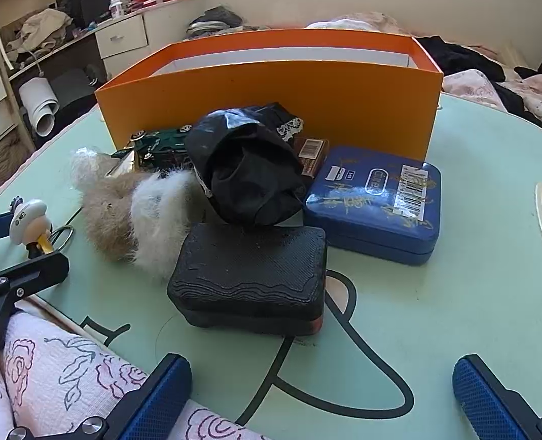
Prompt: Please compute the straight-line distance between the spot at pixel <488, 432> and the black case at <251, 280>.
Response: The segment joining the spot at pixel <488, 432> and the black case at <251, 280> has a length of 8.7 cm.

Prompt: Note to self: check how much farther the fluffy fur ball at <134, 219> is from the camera than the black case at <251, 280>.
Response: Along the optical axis, the fluffy fur ball at <134, 219> is offset behind the black case at <251, 280> by 2.2 cm.

Prompt: Tell me how far into the scene the blue tin at <372, 204> sits, measured from the camera.
Response: The estimated depth of the blue tin at <372, 204> from the camera is 12.4 cm.

Prompt: Depth estimate for the spot at pixel <372, 418>, please.
Response: The spot at pixel <372, 418> lies at roughly 8.3 cm from the camera.

Prompt: The spot at pixel <304, 143>: less than 9 cm from camera?
Response: no

